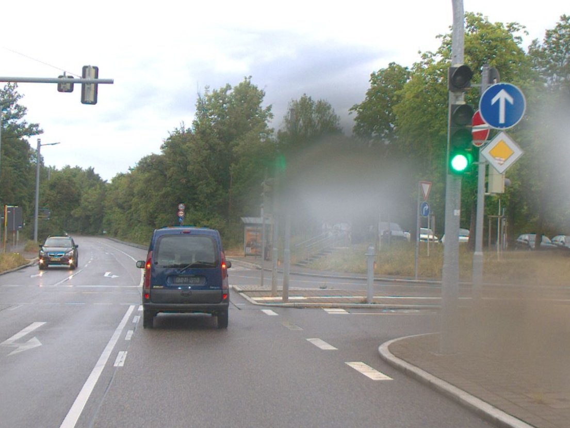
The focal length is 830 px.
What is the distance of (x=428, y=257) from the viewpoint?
36.8m

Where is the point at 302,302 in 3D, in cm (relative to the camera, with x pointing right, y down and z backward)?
(42, 211, -2088)

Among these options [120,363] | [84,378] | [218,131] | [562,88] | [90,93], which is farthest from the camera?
[218,131]

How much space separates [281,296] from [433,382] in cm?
1384

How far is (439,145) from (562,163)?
6.80 metres

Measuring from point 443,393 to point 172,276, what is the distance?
6.90m

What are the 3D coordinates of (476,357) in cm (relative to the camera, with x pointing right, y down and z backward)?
(243, 174, -1067)

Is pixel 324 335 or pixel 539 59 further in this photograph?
pixel 539 59

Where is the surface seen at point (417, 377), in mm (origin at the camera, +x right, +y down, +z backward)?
(1534, 1816, -9733)

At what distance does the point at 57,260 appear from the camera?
1626 inches

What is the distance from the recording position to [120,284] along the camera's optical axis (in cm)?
2845

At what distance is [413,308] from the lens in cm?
2011

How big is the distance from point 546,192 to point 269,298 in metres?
25.2

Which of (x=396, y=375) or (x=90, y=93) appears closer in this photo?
(x=396, y=375)

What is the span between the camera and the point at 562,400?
7.71m

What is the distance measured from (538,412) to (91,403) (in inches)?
163

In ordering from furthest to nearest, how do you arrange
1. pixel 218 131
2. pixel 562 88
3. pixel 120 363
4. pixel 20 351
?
pixel 218 131 → pixel 562 88 → pixel 20 351 → pixel 120 363

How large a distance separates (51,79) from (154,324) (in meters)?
10.7

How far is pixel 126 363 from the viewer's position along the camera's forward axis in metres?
10.7

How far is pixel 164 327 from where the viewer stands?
1518cm

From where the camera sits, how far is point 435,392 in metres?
8.74

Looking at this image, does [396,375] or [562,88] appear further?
[562,88]

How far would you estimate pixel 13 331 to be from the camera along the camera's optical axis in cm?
1428
